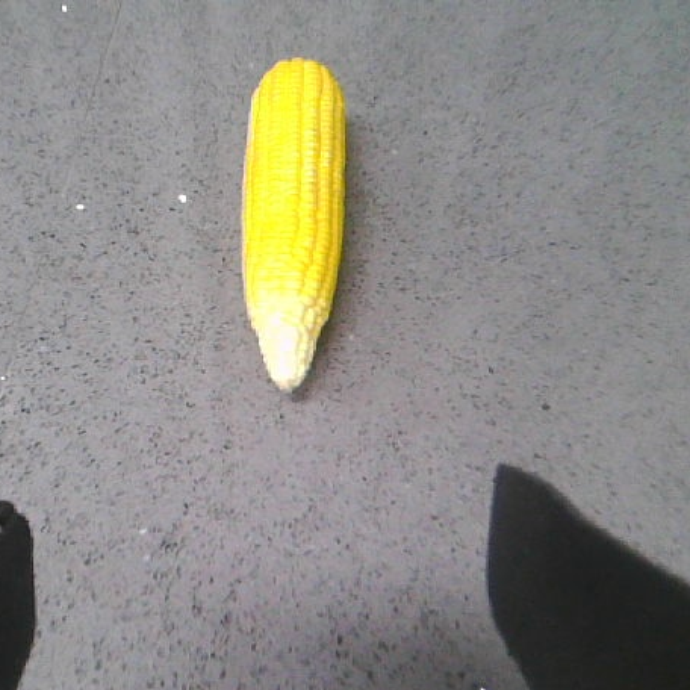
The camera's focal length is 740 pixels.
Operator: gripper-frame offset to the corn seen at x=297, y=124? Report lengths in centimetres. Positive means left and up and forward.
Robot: -1.7, 4.5, 26.7
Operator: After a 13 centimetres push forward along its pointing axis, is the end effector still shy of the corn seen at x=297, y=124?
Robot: Yes.
